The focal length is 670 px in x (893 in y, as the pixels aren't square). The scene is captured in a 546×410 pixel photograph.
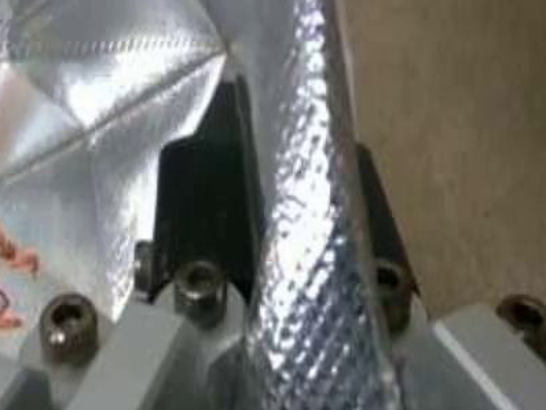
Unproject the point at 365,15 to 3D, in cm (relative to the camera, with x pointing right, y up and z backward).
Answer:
(12.5, 19.7, -93.1)

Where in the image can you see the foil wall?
[284, 54]

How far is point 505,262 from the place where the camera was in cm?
71.9

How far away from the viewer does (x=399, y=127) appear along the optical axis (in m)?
0.83

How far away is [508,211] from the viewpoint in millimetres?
746

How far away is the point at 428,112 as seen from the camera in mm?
830

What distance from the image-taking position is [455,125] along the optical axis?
2.665 ft

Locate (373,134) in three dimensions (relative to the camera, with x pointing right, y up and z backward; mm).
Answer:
(119, 65, -832)

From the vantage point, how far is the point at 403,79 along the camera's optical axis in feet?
2.83

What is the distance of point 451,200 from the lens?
2.510 feet

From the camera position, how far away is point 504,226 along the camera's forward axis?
0.74 meters
